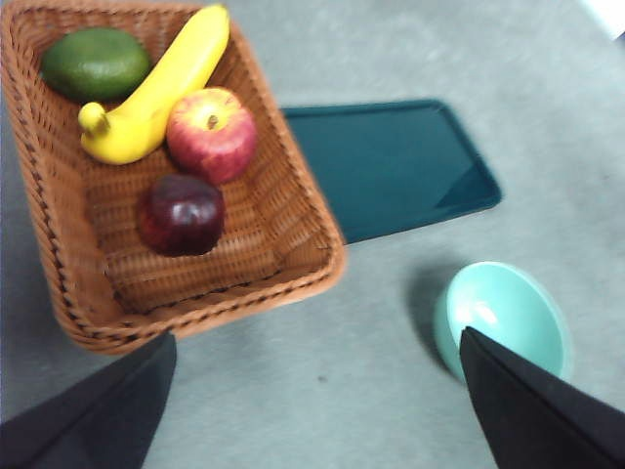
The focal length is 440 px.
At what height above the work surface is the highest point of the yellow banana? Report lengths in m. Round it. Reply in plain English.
The top of the yellow banana is 0.10 meters above the work surface.
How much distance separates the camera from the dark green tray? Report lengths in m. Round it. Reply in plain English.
The dark green tray lies at roughly 0.48 meters from the camera.
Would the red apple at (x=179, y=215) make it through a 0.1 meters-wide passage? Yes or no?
Yes.
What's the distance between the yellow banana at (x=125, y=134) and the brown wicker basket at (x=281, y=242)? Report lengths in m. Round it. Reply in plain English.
The 3D distance between the yellow banana at (x=125, y=134) and the brown wicker basket at (x=281, y=242) comes to 0.14 meters.
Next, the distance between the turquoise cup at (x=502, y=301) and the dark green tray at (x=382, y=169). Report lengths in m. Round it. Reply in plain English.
In the real scene, the turquoise cup at (x=502, y=301) and the dark green tray at (x=382, y=169) are separated by 0.18 meters, point to point.
